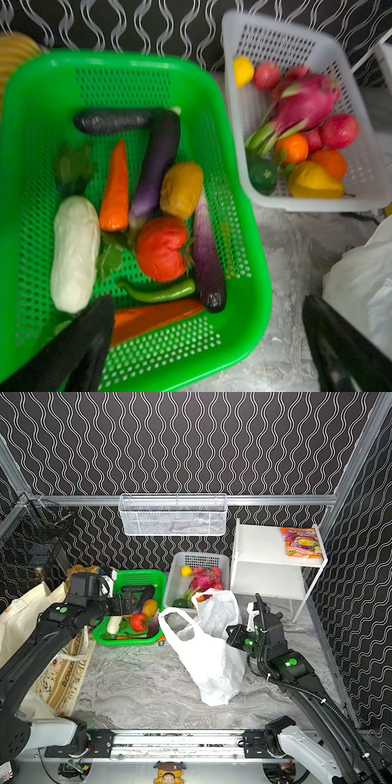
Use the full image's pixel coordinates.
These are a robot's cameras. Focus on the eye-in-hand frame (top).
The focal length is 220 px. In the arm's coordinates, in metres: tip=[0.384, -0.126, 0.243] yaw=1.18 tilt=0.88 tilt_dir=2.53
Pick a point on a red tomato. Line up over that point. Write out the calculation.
Red tomato: pixel (162, 249)
Where the gripper would land: (163, 288)
Offset right in the image ≈ -0.010 m
Offset up in the image ≈ 0.042 m
Image right, in the arm's axes = (cos(yaw), sin(yaw)) = (cos(1.18), sin(1.18)) = (0.381, 0.925)
Image up, in the arm's axes = (-sin(yaw), cos(yaw)) = (-0.925, 0.381)
Move = offset right * image right + offset up * image up = -0.010 * (0.381, 0.925) + 0.042 * (-0.925, 0.381) = (-0.043, 0.007) m
Target = tip + move = (0.384, -0.126) + (-0.043, 0.007) = (0.341, -0.119) m
Distance to move = sqrt((-0.043)^2 + 0.007^2) = 0.044 m
Lined up before moving (within 0.02 m)? 0.044 >= 0.02, so no
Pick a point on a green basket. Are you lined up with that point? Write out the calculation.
Green basket: pixel (255, 288)
Where the gripper would land: (163, 288)
Offset right in the image ≈ 0.102 m
Offset up in the image ≈ 0.002 m
Image right, in the arm's axes = (cos(yaw), sin(yaw)) = (cos(1.18), sin(1.18)) = (0.381, 0.925)
Image up, in the arm's axes = (-sin(yaw), cos(yaw)) = (-0.925, 0.381)
Move = offset right * image right + offset up * image up = 0.102 * (0.381, 0.925) + 0.002 * (-0.925, 0.381) = (0.037, 0.095) m
Target = tip + move = (0.384, -0.126) + (0.037, 0.095) = (0.421, -0.031) m
Distance to move = sqrt(0.037^2 + 0.095^2) = 0.102 m
Lined up (within 0.02 m)? 0.102 >= 0.02, so no
